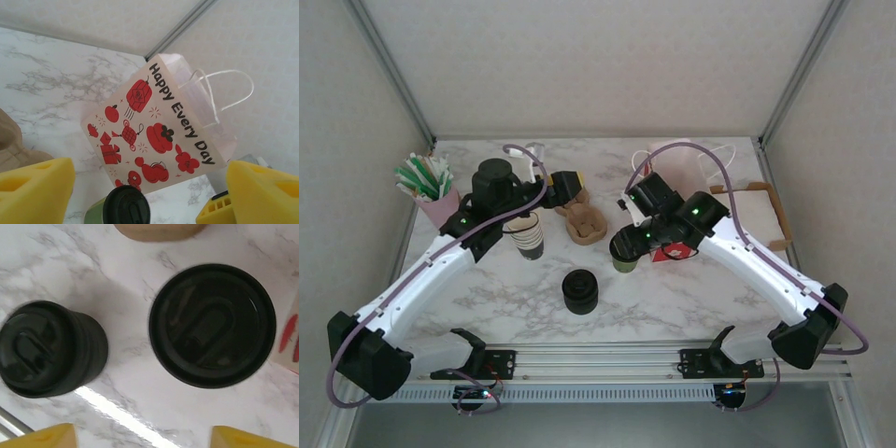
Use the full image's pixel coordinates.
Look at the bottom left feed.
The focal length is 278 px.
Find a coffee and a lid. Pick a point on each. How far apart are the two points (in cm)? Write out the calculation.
Coffee: pixel (49, 347), depth: about 23.3 cm
Lid: pixel (212, 324), depth: about 18.3 cm
Gap in the image plane: about 12.6 cm
Depth gap = 23.3 - 18.3 = 5.0 cm
Total distance = sqrt(gap in the image plane^2 + depth gap^2) = sqrt(12.6^2 + 5.0^2) = 13.6 cm
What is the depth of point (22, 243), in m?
0.346
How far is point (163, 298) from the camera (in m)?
0.194
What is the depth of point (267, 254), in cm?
29.3
